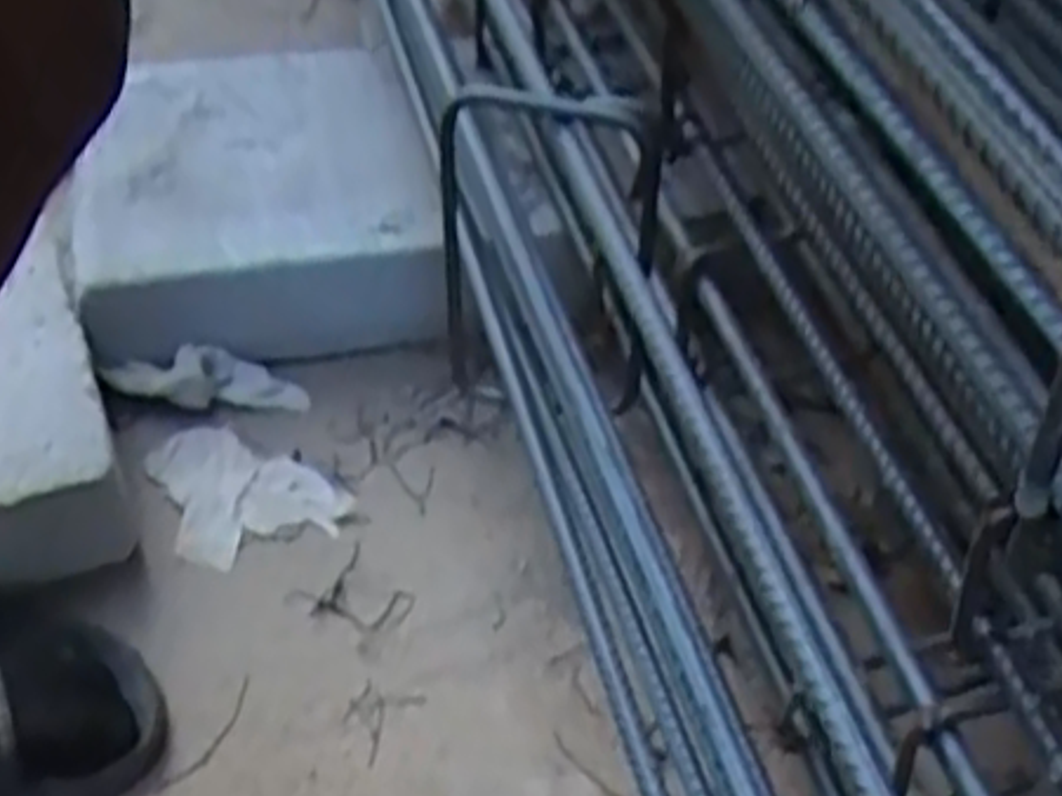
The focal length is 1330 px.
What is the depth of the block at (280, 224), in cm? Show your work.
Edges: (70, 206), (439, 206)
True size ≈ 22.1 cm
Apparent size = 439 - 70 = 369 px
Depth = focal length · true size / apparent size = 1330 · 22.1 / 369 = 79.7 cm
